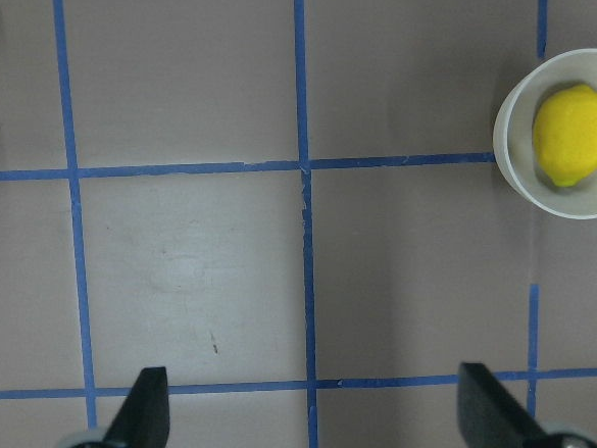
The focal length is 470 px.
Q1. Starting from the current fingertip position, how should the arm move in the gripper frame to reach the bowl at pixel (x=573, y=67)? (in inches) Number only. Count left and down and forward as positive.
A1. [-10.4, -6.0, 11.7]

